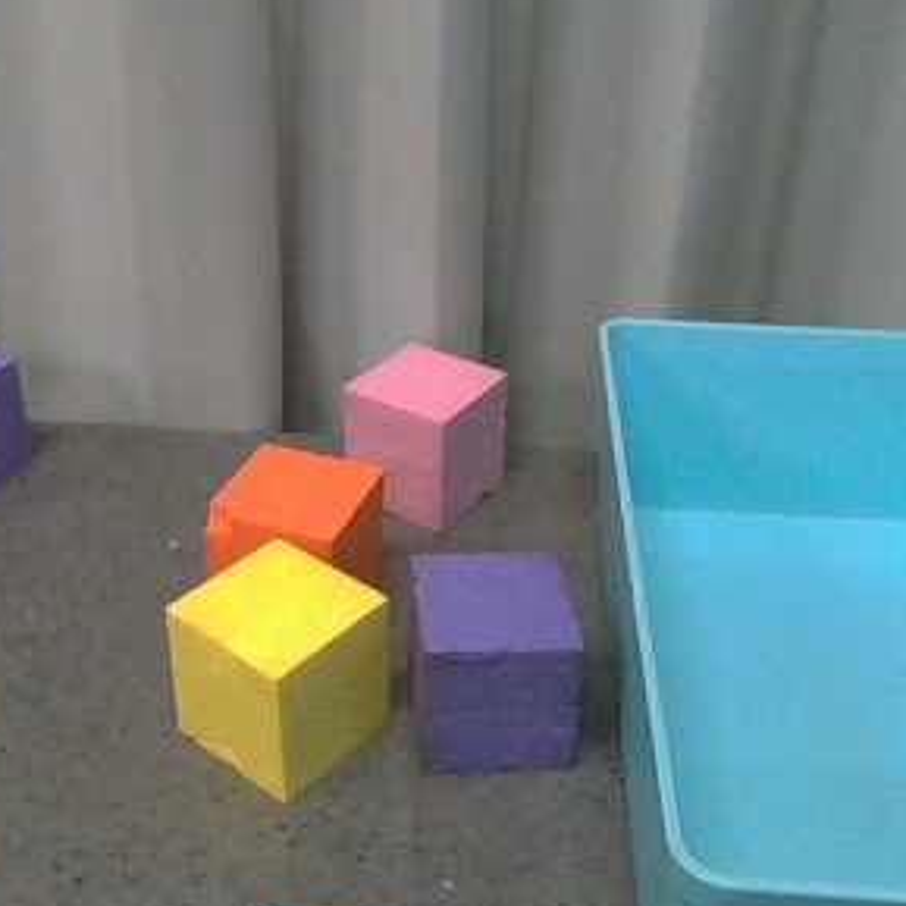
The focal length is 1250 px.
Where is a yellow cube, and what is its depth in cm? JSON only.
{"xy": [277, 644], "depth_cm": 44.3}
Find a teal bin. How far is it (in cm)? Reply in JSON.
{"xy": [869, 534], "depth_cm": 60.8}
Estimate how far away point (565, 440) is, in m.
0.715
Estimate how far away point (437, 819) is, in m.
0.452
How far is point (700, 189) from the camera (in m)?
0.625
